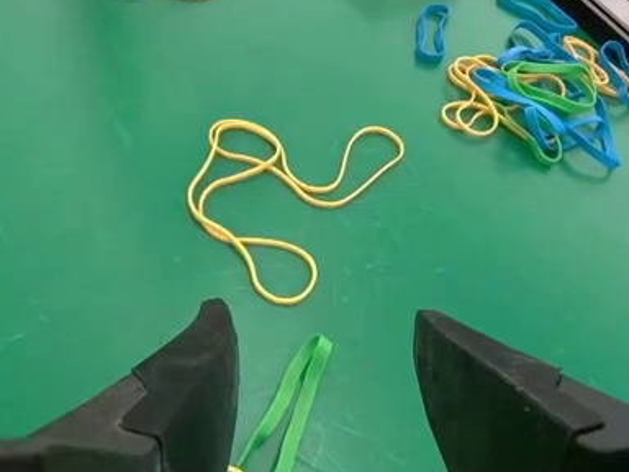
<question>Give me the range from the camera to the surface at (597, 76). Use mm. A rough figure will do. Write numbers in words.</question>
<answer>four hundred twenty-six millimetres</answer>
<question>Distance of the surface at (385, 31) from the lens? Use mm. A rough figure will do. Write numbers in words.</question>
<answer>four hundred fourteen millimetres</answer>
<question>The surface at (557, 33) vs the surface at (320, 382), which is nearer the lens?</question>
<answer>the surface at (320, 382)</answer>
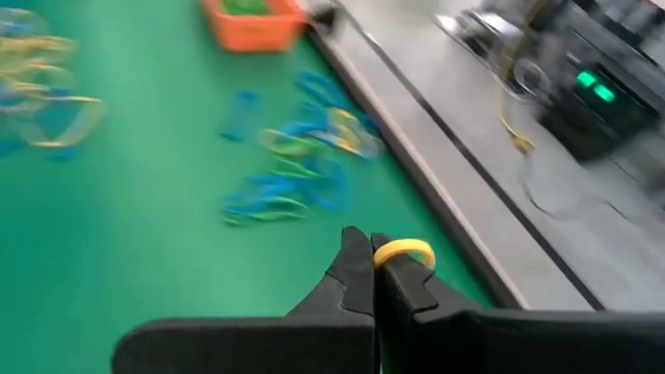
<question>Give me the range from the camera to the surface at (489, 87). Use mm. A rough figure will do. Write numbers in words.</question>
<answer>two thousand four hundred forty-one millimetres</answer>
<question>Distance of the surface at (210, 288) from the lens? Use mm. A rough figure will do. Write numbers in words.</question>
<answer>two hundred seventy-seven millimetres</answer>
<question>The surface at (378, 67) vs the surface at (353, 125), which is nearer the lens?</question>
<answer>the surface at (353, 125)</answer>
